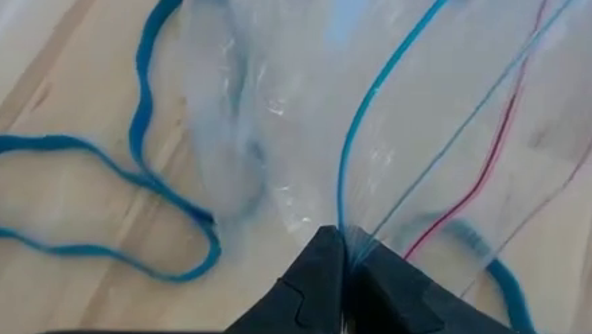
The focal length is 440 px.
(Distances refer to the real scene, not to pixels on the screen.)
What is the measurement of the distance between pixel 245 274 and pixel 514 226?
0.14 m

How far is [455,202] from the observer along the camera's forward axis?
0.740 ft

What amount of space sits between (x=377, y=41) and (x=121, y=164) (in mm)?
161

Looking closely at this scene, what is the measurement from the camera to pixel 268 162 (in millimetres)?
234

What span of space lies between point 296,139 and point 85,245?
0.12 m

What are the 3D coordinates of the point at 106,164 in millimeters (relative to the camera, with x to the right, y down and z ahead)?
(-103, -1, 235)

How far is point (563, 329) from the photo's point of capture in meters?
0.20

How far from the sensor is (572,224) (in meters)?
0.22

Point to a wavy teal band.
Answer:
[69, 197]

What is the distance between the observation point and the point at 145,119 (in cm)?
24.3

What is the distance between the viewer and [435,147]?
9.24 inches

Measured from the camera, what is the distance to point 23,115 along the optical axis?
0.805ft

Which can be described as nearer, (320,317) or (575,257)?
(320,317)

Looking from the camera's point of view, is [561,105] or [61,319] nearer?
[61,319]

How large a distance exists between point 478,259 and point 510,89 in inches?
3.89

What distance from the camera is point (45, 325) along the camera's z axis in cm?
20.7

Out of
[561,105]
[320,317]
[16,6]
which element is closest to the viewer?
[320,317]

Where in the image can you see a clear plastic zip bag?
(417, 84)

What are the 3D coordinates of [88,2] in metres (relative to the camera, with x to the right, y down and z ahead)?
(-0.132, -0.104, 0.271)
